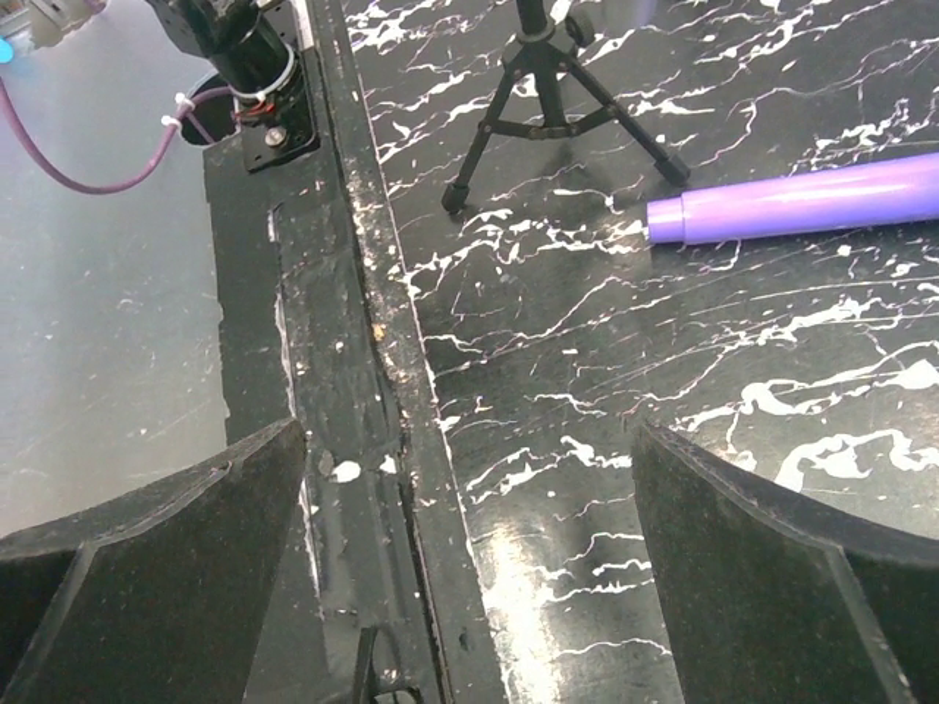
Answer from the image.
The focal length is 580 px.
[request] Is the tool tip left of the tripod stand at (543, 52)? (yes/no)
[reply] Yes
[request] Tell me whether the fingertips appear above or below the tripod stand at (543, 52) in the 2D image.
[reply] Below
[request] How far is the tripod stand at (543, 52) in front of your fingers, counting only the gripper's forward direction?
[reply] 10.6 in
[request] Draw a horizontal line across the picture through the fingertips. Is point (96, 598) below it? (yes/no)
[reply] Yes
